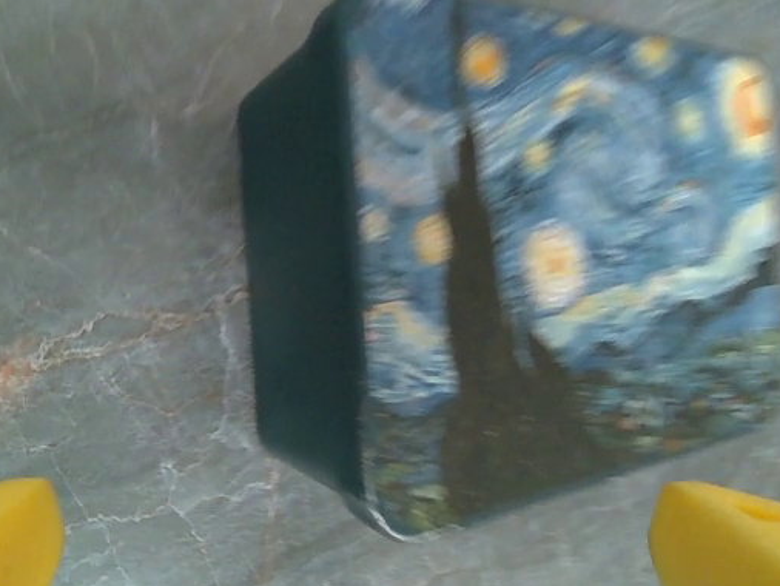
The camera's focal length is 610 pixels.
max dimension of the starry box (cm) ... 18
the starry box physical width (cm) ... 12
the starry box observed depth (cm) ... 15
